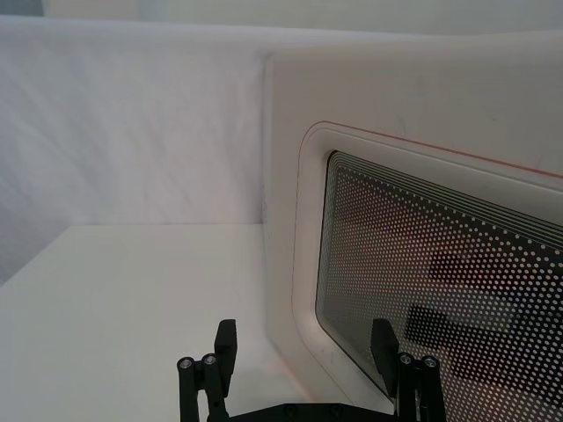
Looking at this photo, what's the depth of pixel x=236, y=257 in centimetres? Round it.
Somewhere near 47 centimeters.
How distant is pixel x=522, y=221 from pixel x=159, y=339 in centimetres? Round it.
Around 31 centimeters.
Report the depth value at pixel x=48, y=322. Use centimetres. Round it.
It's about 34 centimeters away.
